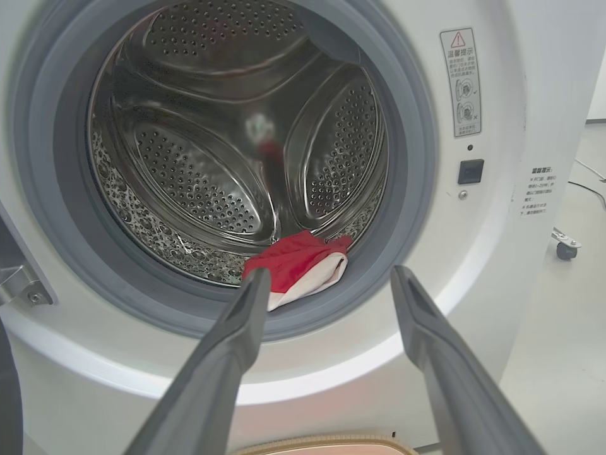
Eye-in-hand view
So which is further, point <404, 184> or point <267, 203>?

Point <267, 203>.

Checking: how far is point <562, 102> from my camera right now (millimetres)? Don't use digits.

Two hundred twelve millimetres.

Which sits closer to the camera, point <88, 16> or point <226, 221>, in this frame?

Point <88, 16>.

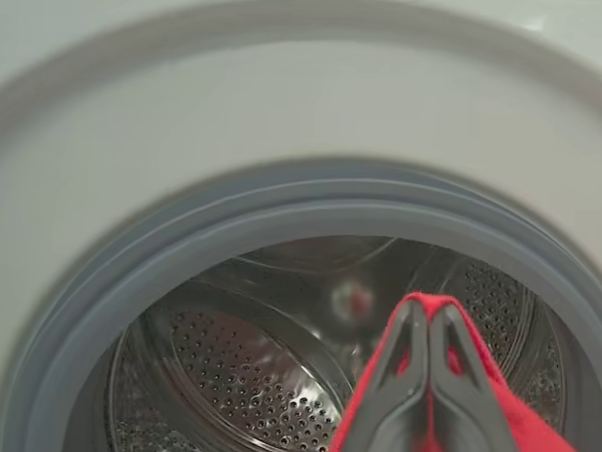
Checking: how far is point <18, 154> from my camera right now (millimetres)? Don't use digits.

One hundred ninety-four millimetres.

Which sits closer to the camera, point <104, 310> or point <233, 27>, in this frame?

Point <233, 27>.

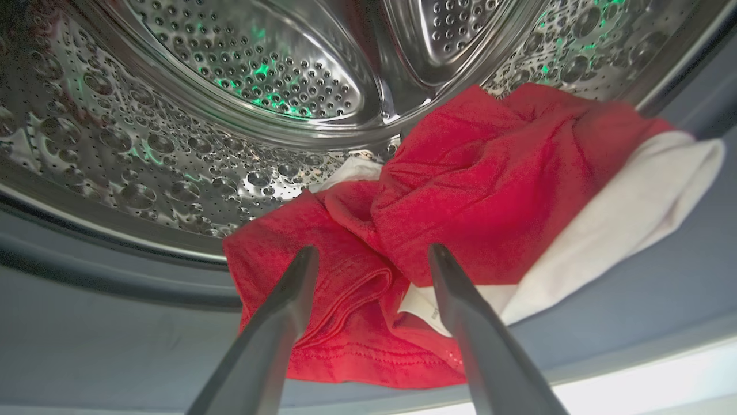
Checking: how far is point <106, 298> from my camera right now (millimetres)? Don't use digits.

One hundred fourteen millimetres.

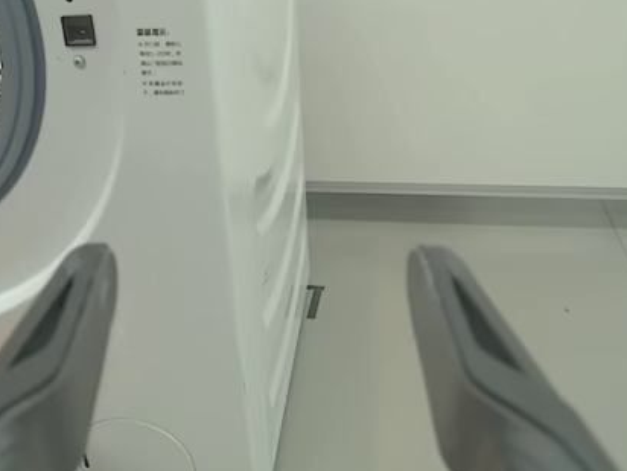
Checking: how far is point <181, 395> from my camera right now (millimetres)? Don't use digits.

Six hundred eight millimetres.

